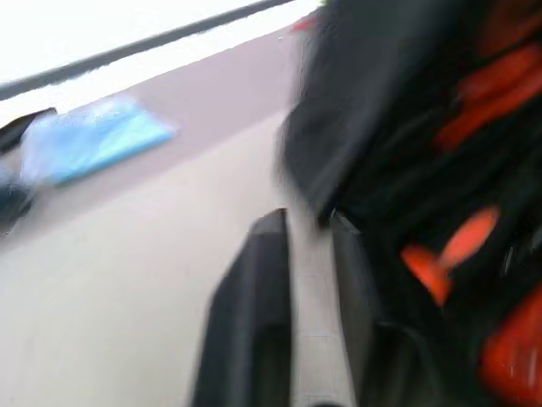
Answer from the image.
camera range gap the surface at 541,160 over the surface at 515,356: 47 millimetres
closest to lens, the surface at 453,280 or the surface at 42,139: the surface at 453,280
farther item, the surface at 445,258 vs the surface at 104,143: the surface at 104,143
